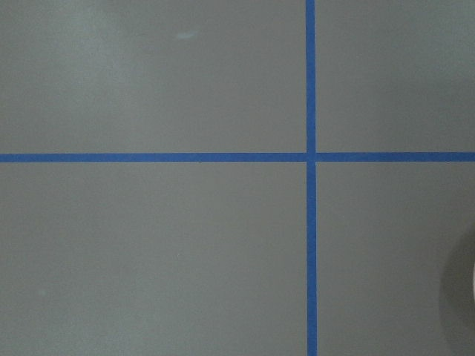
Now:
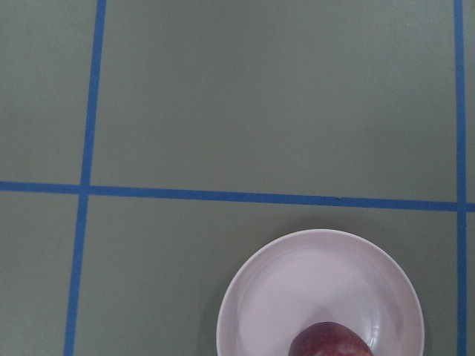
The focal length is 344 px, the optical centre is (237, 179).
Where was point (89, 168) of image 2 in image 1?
[313, 136]
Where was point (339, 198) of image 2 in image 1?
out of view
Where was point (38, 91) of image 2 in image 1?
[258, 65]
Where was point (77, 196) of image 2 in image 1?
[305, 162]
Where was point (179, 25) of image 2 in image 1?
out of view
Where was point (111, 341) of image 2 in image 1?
[348, 302]
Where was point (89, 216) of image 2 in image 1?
[317, 182]
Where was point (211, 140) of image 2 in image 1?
[434, 101]
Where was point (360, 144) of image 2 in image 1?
out of view
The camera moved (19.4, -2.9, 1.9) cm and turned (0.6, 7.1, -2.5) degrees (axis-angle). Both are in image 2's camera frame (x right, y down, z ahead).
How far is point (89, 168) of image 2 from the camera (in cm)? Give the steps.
Match in image 1: (313, 136)
Lens distortion: small
Corrected for the turn = (313, 136) rotated by (-0.6, -7.1, 2.5) degrees = (271, 143)
Parallax in x = 271 - 89 = 182 px
Pixels from centre = 271 - 237 = 34 px
Depth = (focal length · move right - pixels from centre · move ahead) / parallax = (344 · 19.4 - 34 · 1.9) / 182 = (6673.6 - 64.6) / 182 = 6609 / 182 = 36.3 cm
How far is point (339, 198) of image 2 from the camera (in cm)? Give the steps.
Match in image 1: out of view, so can't triangulate
Depth ≈ 37.0 cm
